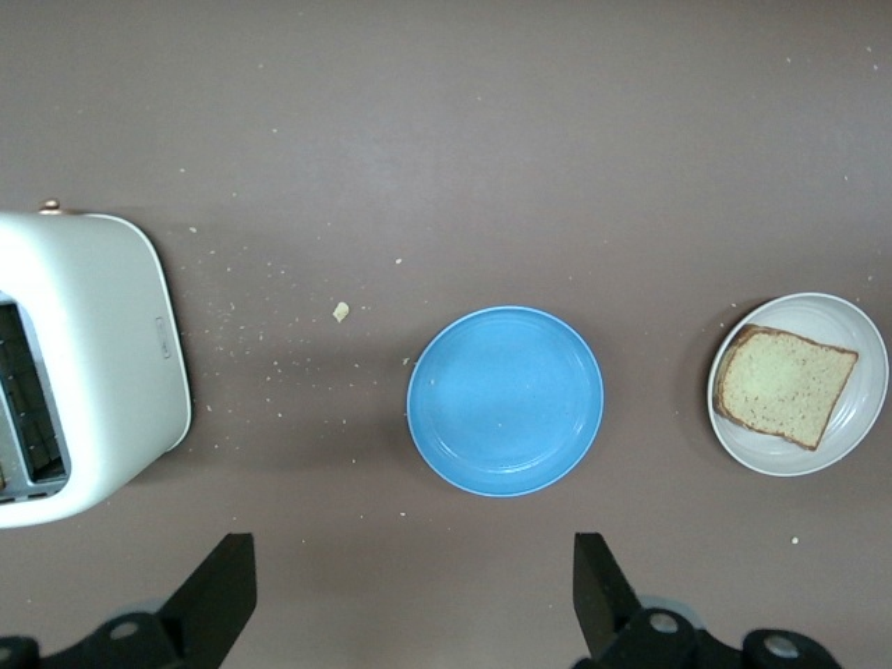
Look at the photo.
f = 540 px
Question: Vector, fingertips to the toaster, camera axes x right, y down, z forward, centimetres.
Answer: (-24.1, -1.7, 21.7)

